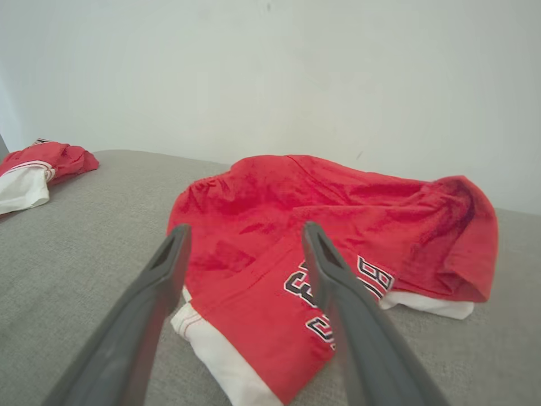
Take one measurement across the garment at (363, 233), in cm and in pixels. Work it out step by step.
Physical span: about 23.2 cm
Opposite edges: (173, 325), (469, 182)
Span in the image = sqrt((469 - 173)^2 + (325 - 182)^2) = 329 px
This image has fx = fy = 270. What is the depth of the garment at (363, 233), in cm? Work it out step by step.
Depth = focal length * physical span / span in the image = 270 * 23.2 / 329 = 19.0 cm
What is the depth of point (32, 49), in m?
0.77
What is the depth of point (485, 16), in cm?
37.2
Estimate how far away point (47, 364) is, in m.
0.19
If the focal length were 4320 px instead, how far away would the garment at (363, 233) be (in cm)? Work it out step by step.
Depth = focal length * physical span / span in the image = 4320 * 23.2 / 329 = 304.6 cm
